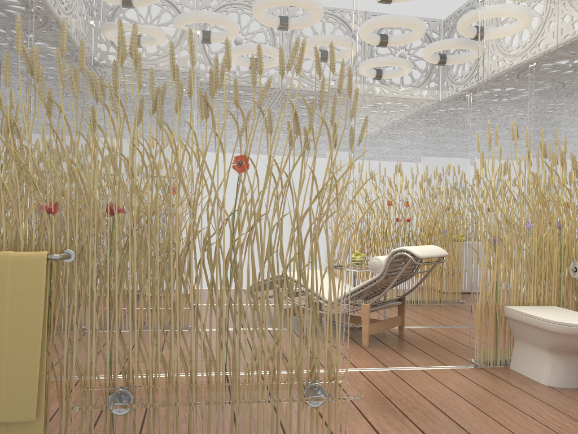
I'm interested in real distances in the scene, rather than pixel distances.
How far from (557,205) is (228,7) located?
9.24 feet

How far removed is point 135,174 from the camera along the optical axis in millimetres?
1850

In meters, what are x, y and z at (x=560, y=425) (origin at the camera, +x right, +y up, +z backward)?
(1.36, -1.05, -2.52)

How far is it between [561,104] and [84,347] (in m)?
3.45

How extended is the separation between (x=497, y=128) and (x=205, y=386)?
8.92 feet

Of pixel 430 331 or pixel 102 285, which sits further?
pixel 430 331

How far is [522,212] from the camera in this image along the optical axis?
3525 millimetres

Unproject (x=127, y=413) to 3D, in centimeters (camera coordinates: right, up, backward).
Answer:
(-60, -72, -185)

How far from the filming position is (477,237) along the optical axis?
3.51 meters

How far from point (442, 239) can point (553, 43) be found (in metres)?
2.96

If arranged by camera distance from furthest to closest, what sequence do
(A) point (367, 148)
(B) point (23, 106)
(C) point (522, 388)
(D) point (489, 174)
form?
(A) point (367, 148), (D) point (489, 174), (C) point (522, 388), (B) point (23, 106)

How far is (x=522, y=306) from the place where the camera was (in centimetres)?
350

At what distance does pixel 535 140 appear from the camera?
3540 millimetres

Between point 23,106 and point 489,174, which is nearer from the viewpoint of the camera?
point 23,106

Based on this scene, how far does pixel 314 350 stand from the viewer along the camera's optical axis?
1.98 meters

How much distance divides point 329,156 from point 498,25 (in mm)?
2269

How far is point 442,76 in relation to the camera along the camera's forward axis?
746 cm

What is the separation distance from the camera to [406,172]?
602 centimetres

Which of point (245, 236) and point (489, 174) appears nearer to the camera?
point (245, 236)

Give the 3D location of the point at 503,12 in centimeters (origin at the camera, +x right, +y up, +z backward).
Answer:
(149, 143, -349)

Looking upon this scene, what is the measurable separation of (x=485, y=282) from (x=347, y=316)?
186cm

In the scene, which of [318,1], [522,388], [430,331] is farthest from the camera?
[430,331]

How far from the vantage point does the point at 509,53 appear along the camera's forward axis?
350 cm
